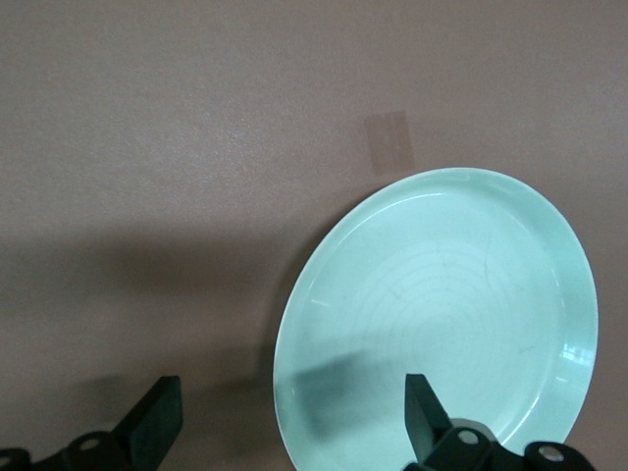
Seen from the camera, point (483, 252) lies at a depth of 20.3 centimetres.
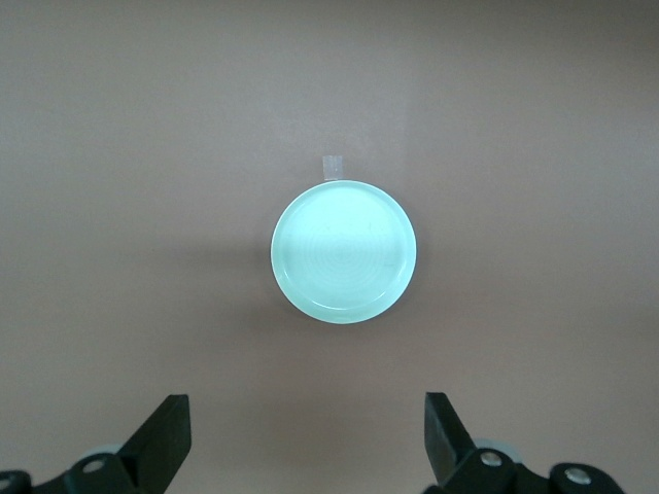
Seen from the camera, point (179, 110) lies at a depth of 48.0 centimetres.
